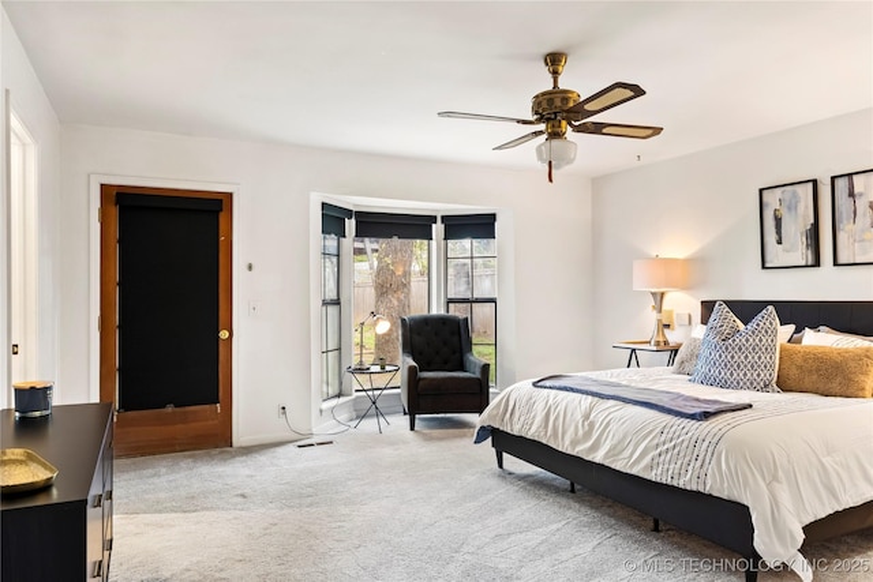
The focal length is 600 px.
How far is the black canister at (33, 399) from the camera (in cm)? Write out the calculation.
Edges: (13, 399), (52, 399)
Physical size ≈ 15.1 cm
Size in pixels = 52 - 13 = 39 px
Distance from the camera = focal length · physical size / size in pixels = 600 · 15.1 / 39 = 232.3 cm
